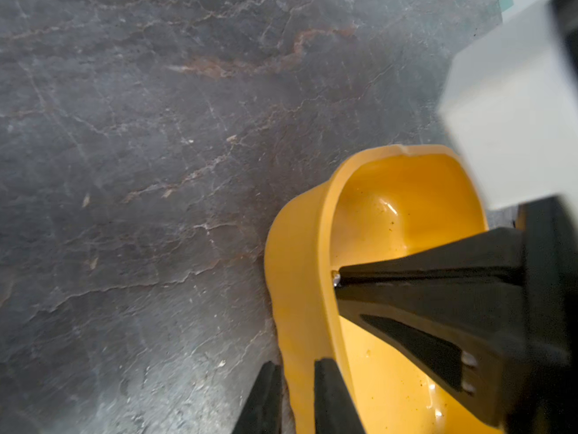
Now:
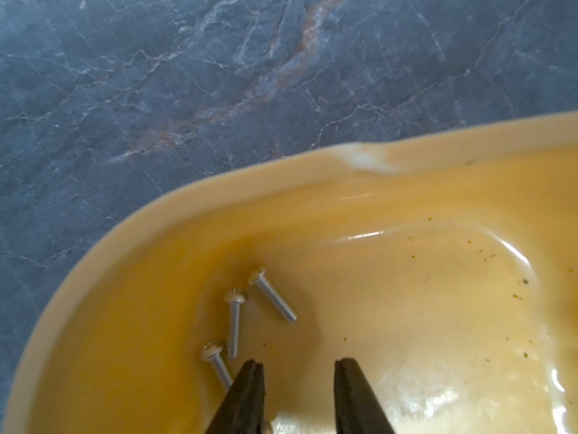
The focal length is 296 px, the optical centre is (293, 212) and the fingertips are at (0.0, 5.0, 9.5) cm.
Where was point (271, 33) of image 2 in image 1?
[278, 35]
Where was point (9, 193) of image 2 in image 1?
[64, 57]
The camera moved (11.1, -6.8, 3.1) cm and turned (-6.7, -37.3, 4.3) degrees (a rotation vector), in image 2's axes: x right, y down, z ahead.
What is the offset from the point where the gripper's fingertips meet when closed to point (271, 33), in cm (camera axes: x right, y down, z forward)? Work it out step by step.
Same point in image 1: (278, 35)
Lens distortion: small
Corrected for the turn = (278, 35) rotated by (6.7, 37.3, -4.3) degrees = (484, -66)
Disparity in x = 484 - 271 = 213 px
Pixels from centre = 484 - 293 = 191 px
Depth = (focal length * move right - pixels from centre * move ahead) / disparity = (296 * 11.1 - 191 * 3.1) / 213 = (3285.6 - 592.1) / 213 = 2693.5 / 213 = 12.6 cm
Right of the camera: about -0.9 cm
Down from the camera: about -7.1 cm
Offset = (right, down, depth) - fingertips = (-0.9, -7.1, 12.6) - (0.0, 5.0, 9.5) = (-0.9, -12.1, 3.1) cm
Would the fingertips close on that exact spot? no
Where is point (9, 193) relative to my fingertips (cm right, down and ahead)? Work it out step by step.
Same point in image 1: (64, 57)
Lens distortion: small
Corrected for the turn = (64, 57) rotated by (6.7, 37.3, -4.3) degrees = (276, 60)
Disparity in x = 276 - 9 = 267 px
Pixels from centre = 276 - 293 = -17 px
Depth = (focal length * move right - pixels from centre * move ahead) / disparity = (296 * 11.1 - (-17) * 3.1) / 267 = (3285.6 - (-52.7)) / 267 = 3338.3 / 267 = 12.5 cm
Right of the camera = (x - centre x) * depth / focal length = (9 - 293) * 12.5 / 296 = -12.0 cm
Down from the camera = (y - centre y) * depth / focal length = (193 - 212) * 12.5 / 296 = -0.8 cm
Offset = (right, down, depth) - fingertips = (-12.0, -0.8, 12.5) - (0.0, 5.0, 9.5) = (-12.0, -5.8, 3.0) cm
Would the fingertips close on that exact spot? no
